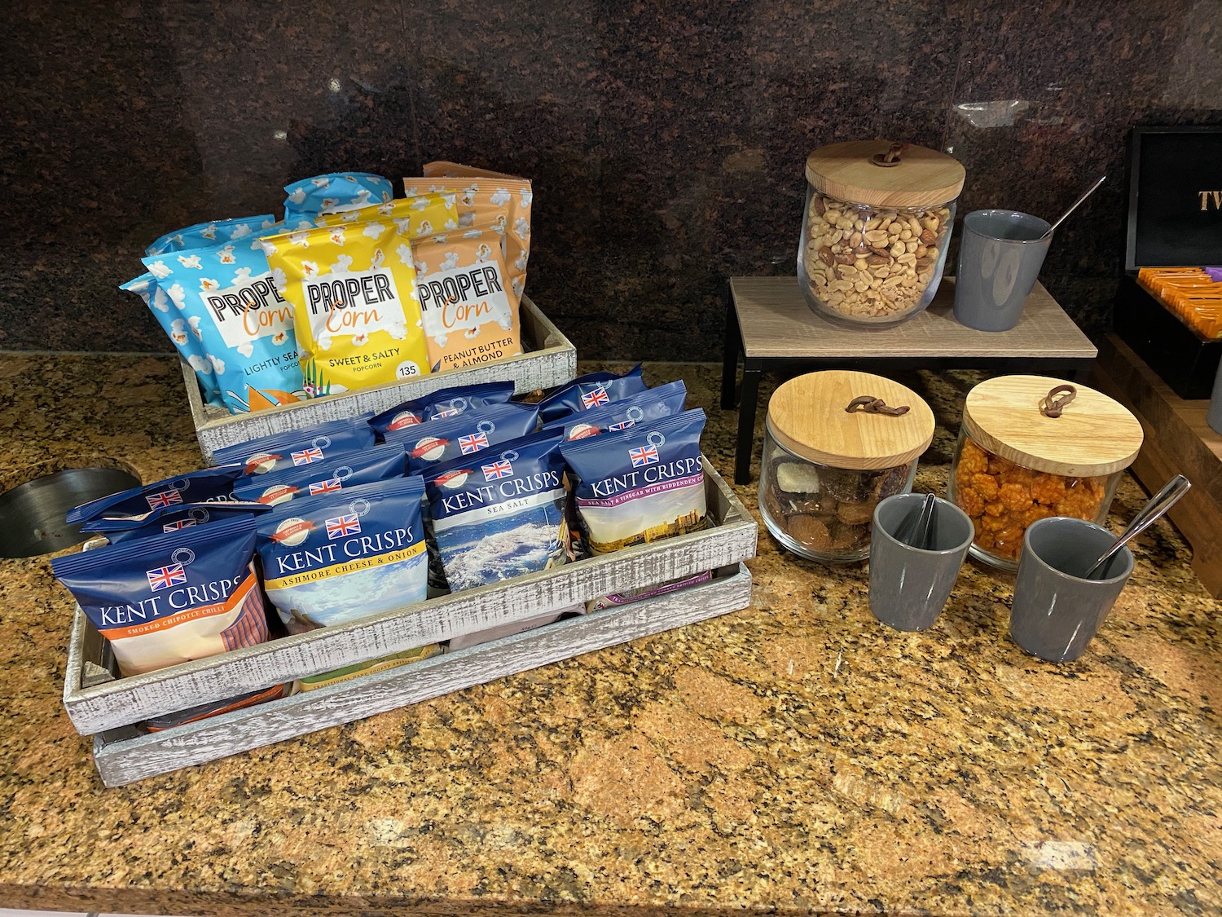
(1) how wide the snack bag in tray at x=352, y=305 is, in millimeters? No need to be exact.
Solution: 129
(2) Give me the width of the crisp packet at x=171, y=596, please. (Unit: millimeters) No need to be exact.
Solution: 116
(3) How far does the snack bag in tray at x=352, y=305 lie from the point of view of this shot, in millimeters? No need to be exact.
Solution: 1036
(4) Hey, how wide's the gray ceramic cup at x=1063, y=588, in millimeters? No need to be exact.
Solution: 69
(5) How big is the distressed gray wooden tray at x=396, y=625 along its longest side, in millimeters? No need to be exact.
Solution: 467
(6) How long does the wooden jar lid at x=1051, y=438 measure from end to end, in millimeters? No need to be exact.
Solution: 131
